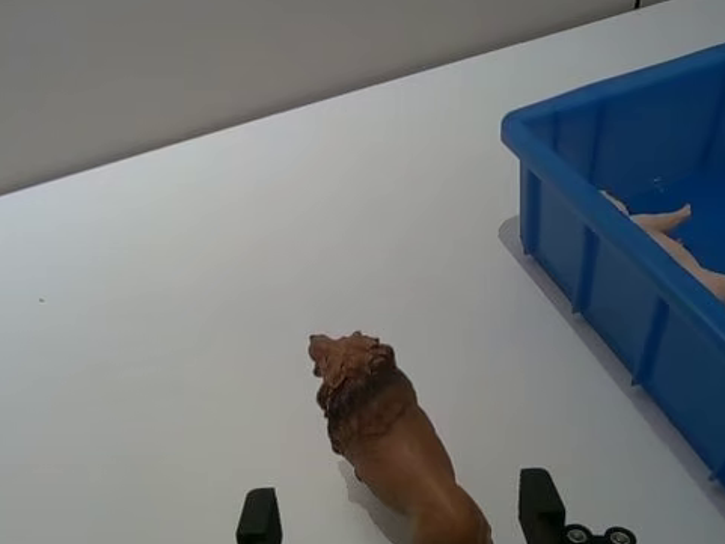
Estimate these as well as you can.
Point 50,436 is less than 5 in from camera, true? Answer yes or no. no
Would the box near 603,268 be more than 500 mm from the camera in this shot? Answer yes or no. no
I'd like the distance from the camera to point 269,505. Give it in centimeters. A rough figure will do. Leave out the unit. 16
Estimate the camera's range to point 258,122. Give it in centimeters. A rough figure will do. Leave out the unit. 42
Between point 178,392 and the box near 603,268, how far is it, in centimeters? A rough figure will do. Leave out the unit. 19
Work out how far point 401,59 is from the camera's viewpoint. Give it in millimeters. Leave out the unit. 470
